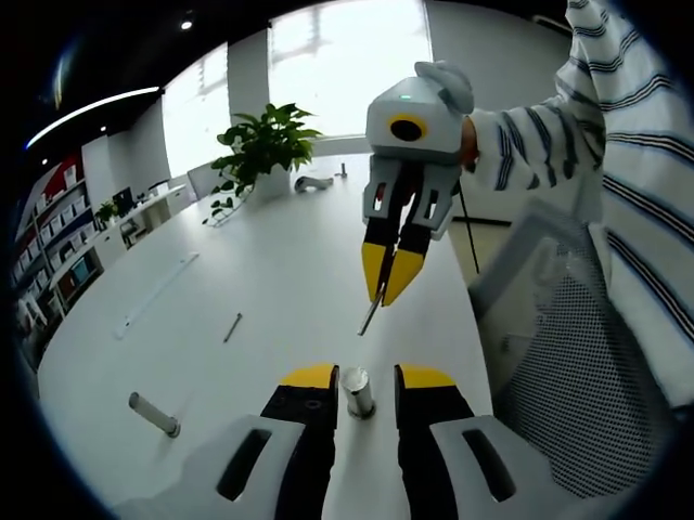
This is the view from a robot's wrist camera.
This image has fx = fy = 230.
the potted plant at 260,153 depth (from camera): 66.3 centimeters.
Euclidean the potted plant at 260,153–the spot at 423,91: 71.7 centimeters.
camera depth of the spot at 491,243: 186.2 centimeters.
closer one (the spot at 310,413, the spot at 423,91): The spot at 310,413.
nearer item, the spot at 423,321 vs the spot at 251,439: The spot at 251,439.
viewer distance to the spot at 529,341: 20.1 centimeters.
Euclidean the spot at 251,439–the spot at 294,225: 52.6 centimeters.
the spot at 294,225 range from camera: 53.3 centimeters.
